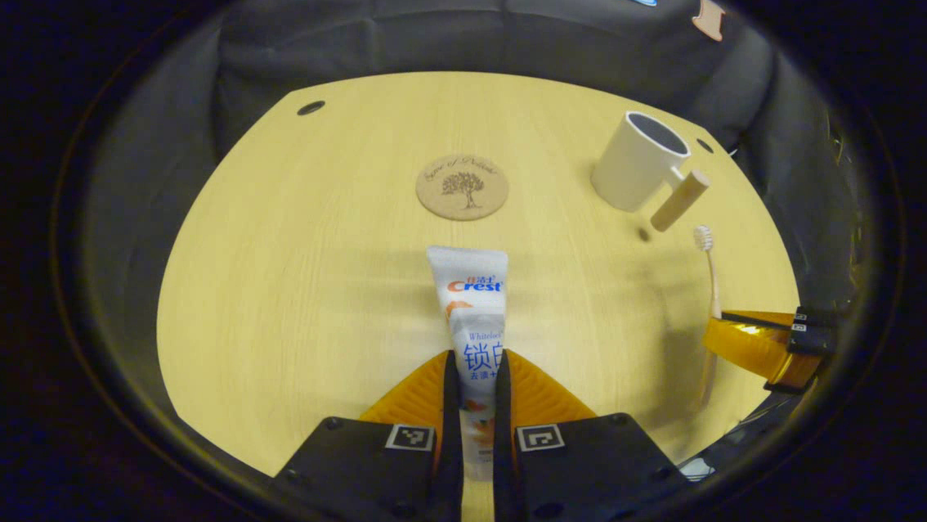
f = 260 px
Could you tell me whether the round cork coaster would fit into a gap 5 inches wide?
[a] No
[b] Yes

b

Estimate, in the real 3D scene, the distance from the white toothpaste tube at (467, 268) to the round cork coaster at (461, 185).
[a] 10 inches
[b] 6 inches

b

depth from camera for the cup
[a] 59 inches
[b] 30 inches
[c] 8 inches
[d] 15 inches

c

